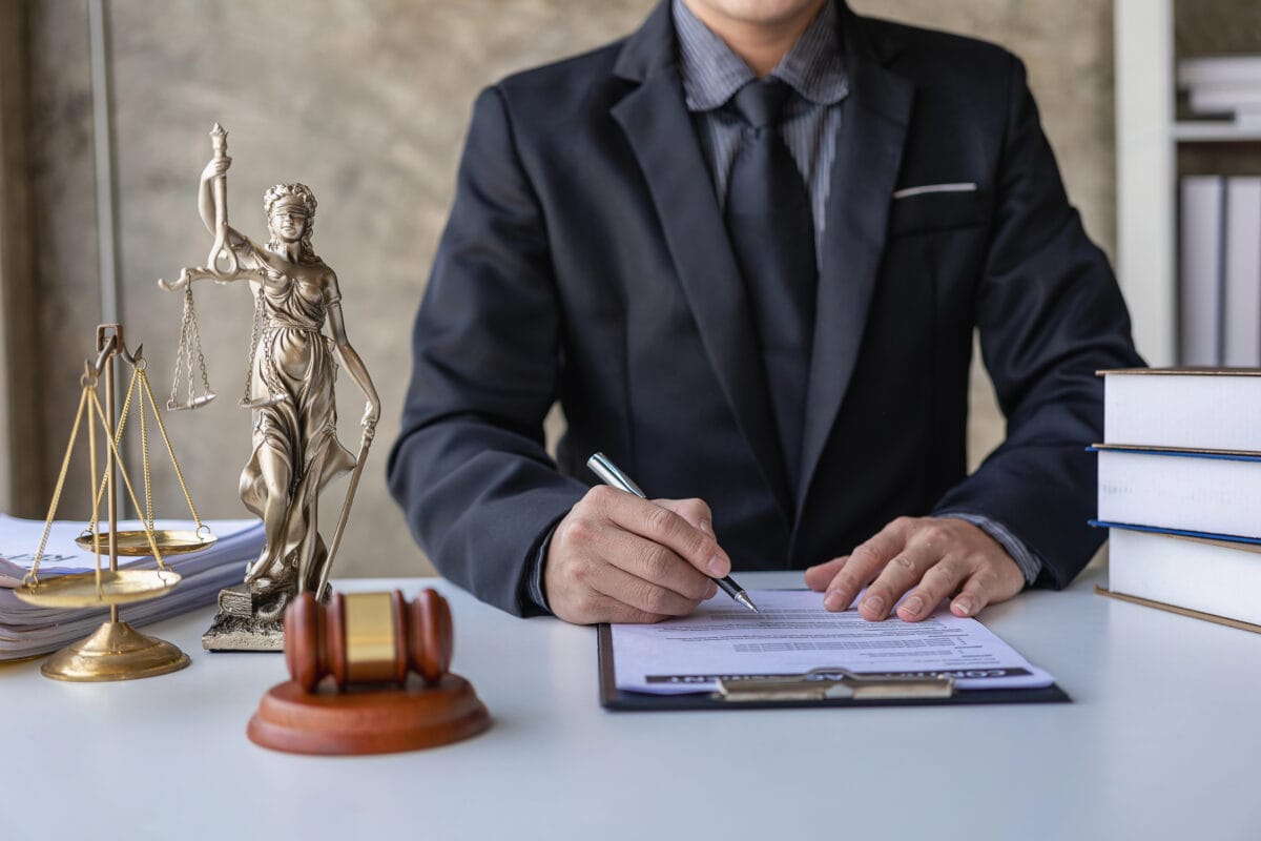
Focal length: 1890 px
the document on clipboard @ <812, 658> depth value	983mm
the brass balance scale @ <152, 541> tip-to-tip length	185mm
which farther the lady justice statue @ <280, 400> vs the round wooden sound block @ <368, 718>	The lady justice statue
estimated depth of the black clipboard @ <725, 703>	922mm
the brass balance scale @ <152, 541> span across	90mm
camera depth of the brass balance scale @ <152, 541>	1006mm
